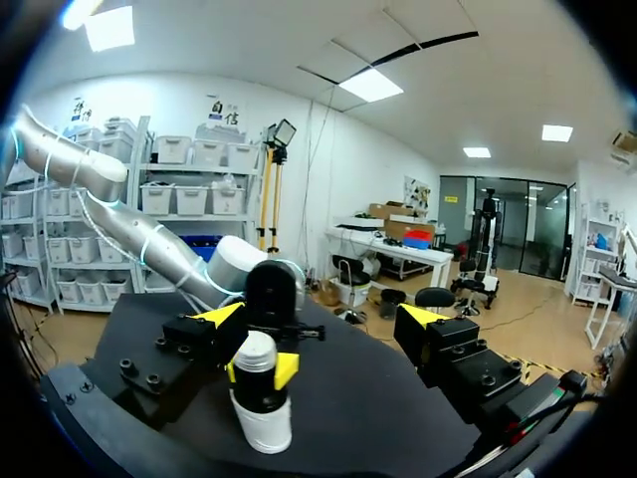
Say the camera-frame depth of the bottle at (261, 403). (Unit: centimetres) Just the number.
14.6
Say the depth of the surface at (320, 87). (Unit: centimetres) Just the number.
201.2
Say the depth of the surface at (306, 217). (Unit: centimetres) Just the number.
254.2
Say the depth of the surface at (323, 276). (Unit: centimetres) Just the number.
283.4
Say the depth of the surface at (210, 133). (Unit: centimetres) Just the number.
175.3
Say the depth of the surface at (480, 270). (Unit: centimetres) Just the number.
214.1
